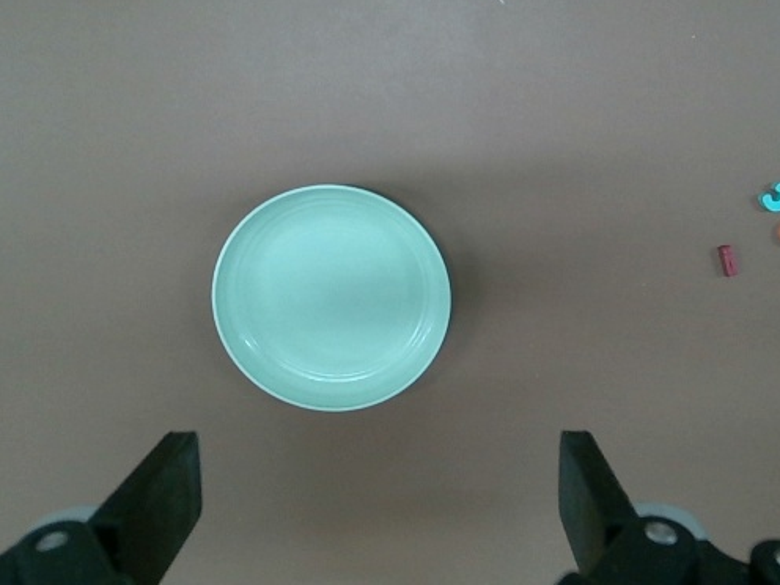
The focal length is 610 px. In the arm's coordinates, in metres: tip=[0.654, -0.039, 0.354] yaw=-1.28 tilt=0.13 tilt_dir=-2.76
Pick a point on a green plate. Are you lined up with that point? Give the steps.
Green plate: at (329, 282)
Where the gripper would land: (402, 196)
Gap right in the picture ≈ -0.064 m
Gap up in the picture ≈ -0.071 m
Picture right, in the arm's axes = (cos(yaw), sin(yaw)) = (cos(-1.28), sin(-1.28)) = (0.287, -0.958)
Picture up, in the arm's axes = (-sin(yaw), cos(yaw)) = (0.958, 0.287)
Move = gap right · picture right + gap up · picture up = -0.064 · (0.287, -0.958) + (-0.071) · (0.958, 0.287) = (-0.086, 0.041) m
New position = tip + move = (0.654, -0.039) + (-0.086, 0.041) = (0.568, 0.002) m
Distance to move = √((-0.086)² + 0.041²) = 0.095 m
Lined up (within 0.02 m)? 0.095 ≥ 0.02, so no
